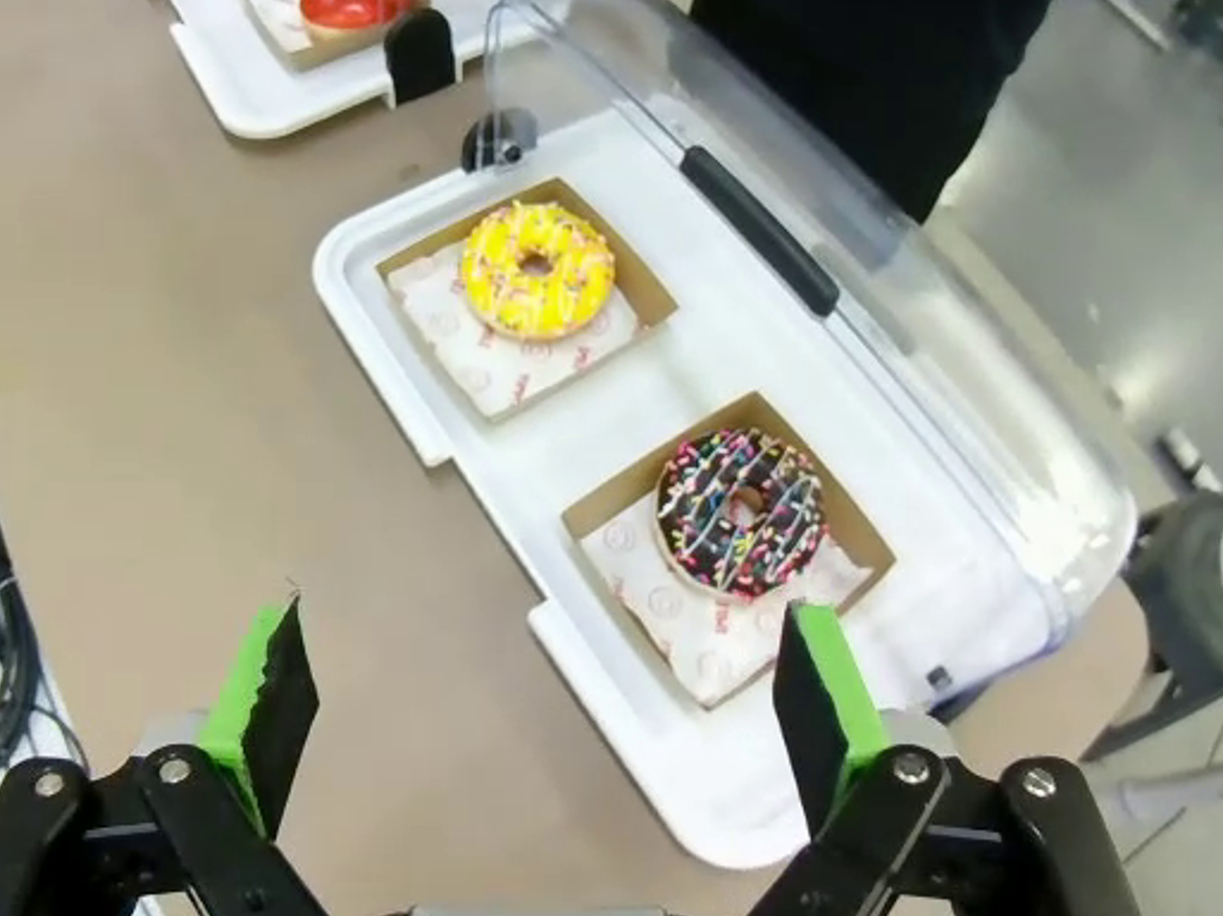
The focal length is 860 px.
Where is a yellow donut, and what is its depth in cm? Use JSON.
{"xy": [537, 270], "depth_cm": 53.7}
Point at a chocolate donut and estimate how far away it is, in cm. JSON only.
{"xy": [740, 497], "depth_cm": 44.8}
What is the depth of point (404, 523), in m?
0.480
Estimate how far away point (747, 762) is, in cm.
41.2
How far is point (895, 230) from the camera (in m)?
0.367
